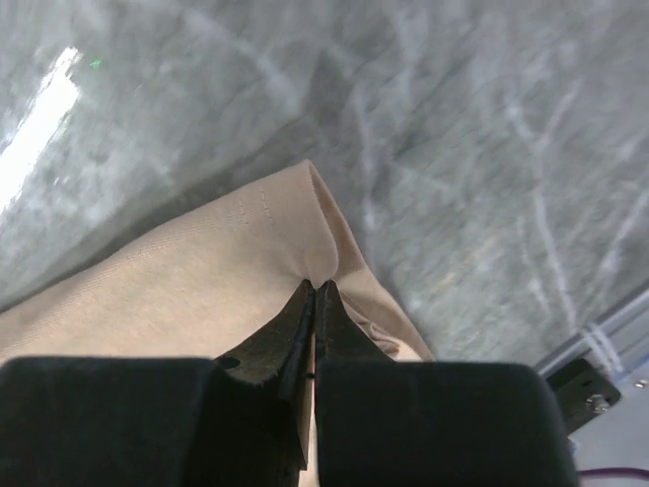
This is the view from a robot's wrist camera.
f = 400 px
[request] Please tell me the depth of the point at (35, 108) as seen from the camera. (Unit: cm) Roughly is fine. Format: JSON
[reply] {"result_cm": 11}
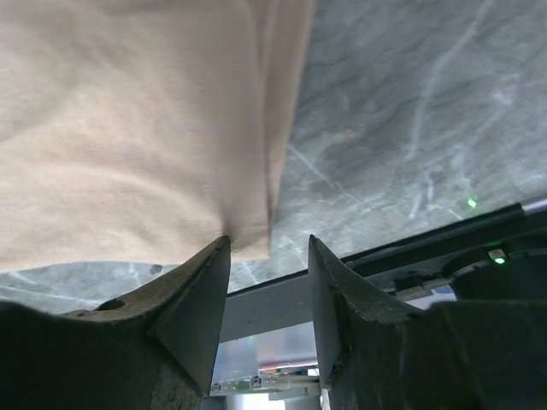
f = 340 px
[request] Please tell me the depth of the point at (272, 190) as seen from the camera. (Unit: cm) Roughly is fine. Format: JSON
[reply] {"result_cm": 14}
